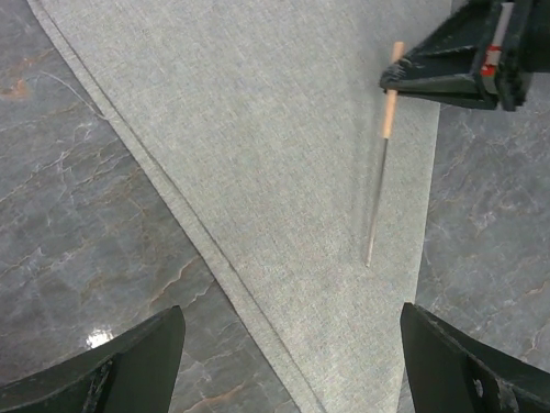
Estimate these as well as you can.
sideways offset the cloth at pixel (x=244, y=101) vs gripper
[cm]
left 4.0 centimeters
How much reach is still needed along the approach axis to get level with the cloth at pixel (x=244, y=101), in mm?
roughly 241 millimeters
